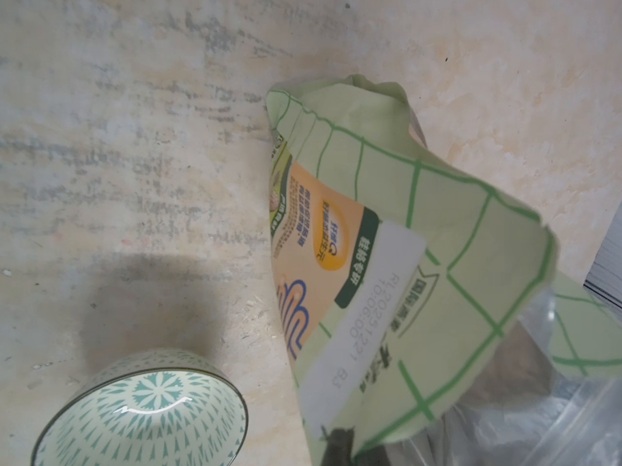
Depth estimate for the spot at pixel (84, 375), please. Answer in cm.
About 24 centimetres
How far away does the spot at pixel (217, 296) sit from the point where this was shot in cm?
About 26 centimetres
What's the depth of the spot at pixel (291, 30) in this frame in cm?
About 22 centimetres
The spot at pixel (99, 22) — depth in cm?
About 19 centimetres
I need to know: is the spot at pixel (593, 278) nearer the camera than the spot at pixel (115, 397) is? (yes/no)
No
